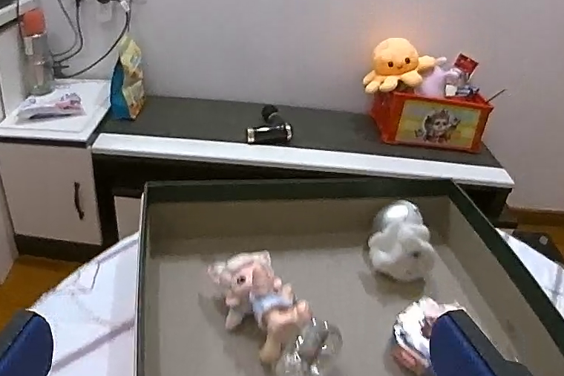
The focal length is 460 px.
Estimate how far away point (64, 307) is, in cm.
31.1
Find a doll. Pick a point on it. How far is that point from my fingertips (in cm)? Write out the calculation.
Where the fingertips would meet: pixel (236, 301), depth ≈ 13.1 cm
Doll: pixel (249, 284), depth ≈ 29.5 cm
Ahead = object depth - fingertip depth = 29.5 - 13.1 = 16.4 cm
Right of the fingertips ≈ 0.9 cm
Down from the fingertips ≈ 3.2 cm
Straight-line distance = √(ahead² + right² + down²) = √(16.4² + 0.9² + 3.2²) = 16.7 cm
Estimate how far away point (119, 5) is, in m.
1.277
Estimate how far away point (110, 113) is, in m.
1.283
